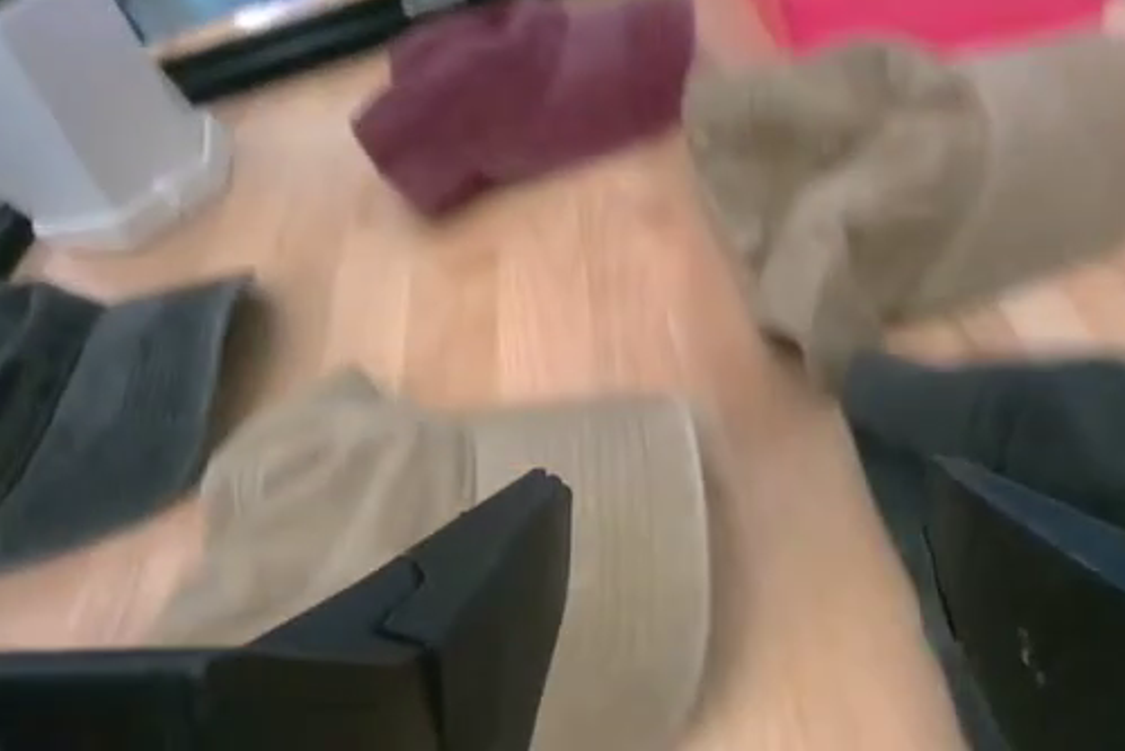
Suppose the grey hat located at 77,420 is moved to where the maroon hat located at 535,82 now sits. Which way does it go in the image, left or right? right
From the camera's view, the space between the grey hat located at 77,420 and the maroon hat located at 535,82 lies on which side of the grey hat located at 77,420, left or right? right
